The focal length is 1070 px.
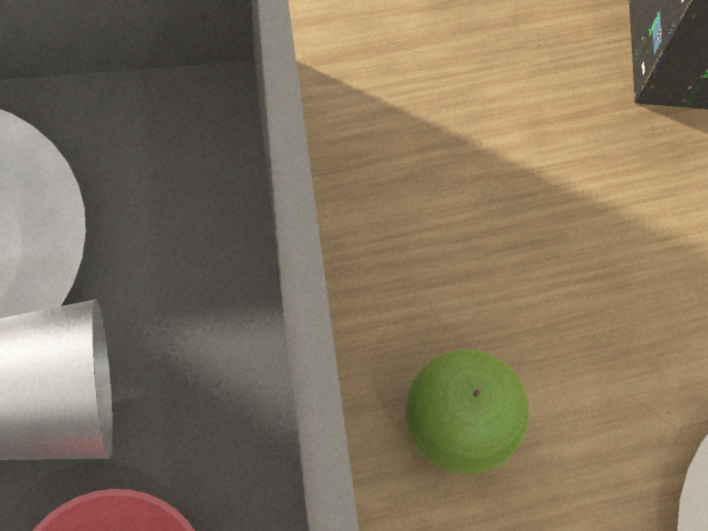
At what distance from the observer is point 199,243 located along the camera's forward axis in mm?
577

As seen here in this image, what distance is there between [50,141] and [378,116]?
0.18m

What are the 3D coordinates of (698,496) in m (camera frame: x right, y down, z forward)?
(0.171, 0.114, 0.527)

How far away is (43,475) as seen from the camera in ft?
1.72

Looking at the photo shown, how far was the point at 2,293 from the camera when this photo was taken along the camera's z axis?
55.5cm

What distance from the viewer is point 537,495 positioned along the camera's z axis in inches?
21.12

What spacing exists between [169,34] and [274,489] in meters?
0.26

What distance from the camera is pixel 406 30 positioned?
25.39 inches

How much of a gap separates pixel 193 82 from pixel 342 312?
0.539ft

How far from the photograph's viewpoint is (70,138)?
59.8cm

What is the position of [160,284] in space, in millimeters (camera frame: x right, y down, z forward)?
(-102, 10, 566)

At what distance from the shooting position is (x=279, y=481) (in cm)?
52.8

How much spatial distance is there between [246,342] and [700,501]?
24.2 centimetres

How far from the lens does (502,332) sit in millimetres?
570

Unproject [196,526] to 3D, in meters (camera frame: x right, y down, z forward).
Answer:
(-0.076, 0.126, 0.517)

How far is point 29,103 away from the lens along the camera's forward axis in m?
0.60
